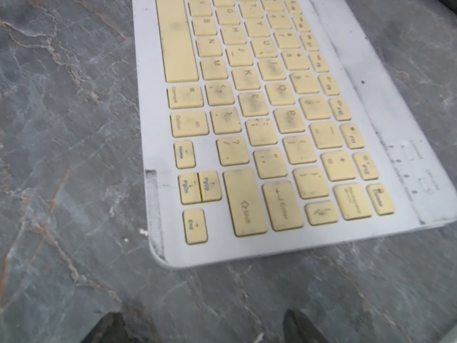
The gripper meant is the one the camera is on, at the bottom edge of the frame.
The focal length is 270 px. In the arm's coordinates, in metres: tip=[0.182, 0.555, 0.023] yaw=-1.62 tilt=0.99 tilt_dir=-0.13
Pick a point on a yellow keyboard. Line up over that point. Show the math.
Yellow keyboard: at (270, 171)
Where the gripper would land: (202, 325)
Gap right in the picture ≈ 0.033 m
Gap up in the picture ≈ 0.063 m
Picture right, in the arm's axes = (cos(yaw), sin(yaw)) = (cos(-1.62), sin(-1.62)) = (-0.049, -0.999)
Picture up, in the arm's axes = (-sin(yaw), cos(yaw)) = (0.999, -0.049)
Move = gap right × picture right + gap up × picture up = 0.033 × (-0.049, -0.999) + 0.063 × (0.999, -0.049) = (0.061, -0.036) m
Target = tip + move = (0.182, 0.555) + (0.061, -0.036) = (0.243, 0.519) m
Length of the move = √(0.061² + (-0.036)²) = 0.071 m
Lined up to begin with (within 0.02 m)? 0.071 ≥ 0.02, so no
